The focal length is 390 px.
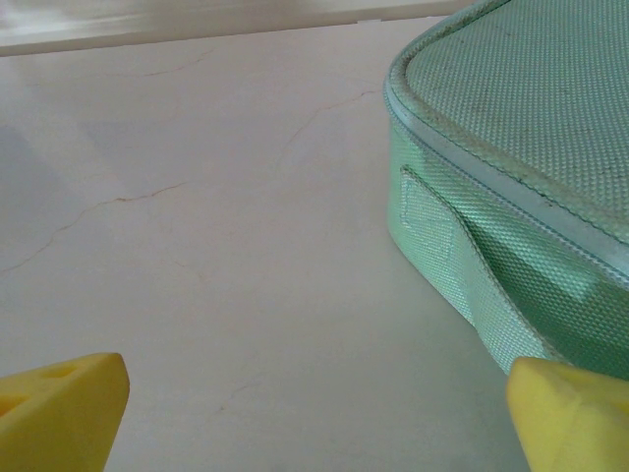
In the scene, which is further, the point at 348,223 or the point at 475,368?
the point at 348,223

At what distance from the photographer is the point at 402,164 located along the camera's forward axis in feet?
0.49

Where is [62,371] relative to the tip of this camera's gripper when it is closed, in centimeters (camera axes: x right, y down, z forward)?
(-5.5, -0.5, -1.2)

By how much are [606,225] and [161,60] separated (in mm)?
405

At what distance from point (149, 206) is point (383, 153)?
6.05 inches

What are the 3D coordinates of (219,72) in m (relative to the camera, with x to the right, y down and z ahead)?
(-0.084, -0.148, 0.346)

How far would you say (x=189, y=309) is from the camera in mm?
196

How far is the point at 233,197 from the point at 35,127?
0.23 metres

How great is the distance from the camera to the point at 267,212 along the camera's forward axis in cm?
22.9

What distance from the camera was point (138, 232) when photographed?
0.24m

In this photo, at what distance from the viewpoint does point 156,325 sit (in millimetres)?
193

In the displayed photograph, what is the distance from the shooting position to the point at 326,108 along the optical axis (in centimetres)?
28.4

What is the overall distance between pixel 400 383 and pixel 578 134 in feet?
0.36

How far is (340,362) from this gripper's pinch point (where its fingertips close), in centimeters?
7.6

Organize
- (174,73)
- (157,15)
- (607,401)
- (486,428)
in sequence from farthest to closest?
(157,15) → (174,73) → (486,428) → (607,401)

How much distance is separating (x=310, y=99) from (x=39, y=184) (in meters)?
0.21

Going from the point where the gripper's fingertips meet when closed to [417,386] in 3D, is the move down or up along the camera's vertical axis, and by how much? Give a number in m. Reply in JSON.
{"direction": "down", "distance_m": 0.027}

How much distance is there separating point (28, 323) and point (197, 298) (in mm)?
95

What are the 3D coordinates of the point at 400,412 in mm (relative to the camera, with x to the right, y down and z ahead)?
(34, 69, 150)

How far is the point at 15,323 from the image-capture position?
0.21 m

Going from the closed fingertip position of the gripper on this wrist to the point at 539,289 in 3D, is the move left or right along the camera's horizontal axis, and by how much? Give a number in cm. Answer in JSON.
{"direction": "right", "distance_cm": 6.3}

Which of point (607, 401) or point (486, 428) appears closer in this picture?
point (607, 401)

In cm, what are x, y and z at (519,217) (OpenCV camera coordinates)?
(5.4, -0.5, 10.0)

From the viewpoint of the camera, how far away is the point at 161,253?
0.729 feet

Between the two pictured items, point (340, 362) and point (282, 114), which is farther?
point (282, 114)

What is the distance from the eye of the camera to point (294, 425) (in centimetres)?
15.4

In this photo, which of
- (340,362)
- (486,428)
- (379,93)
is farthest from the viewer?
(379,93)
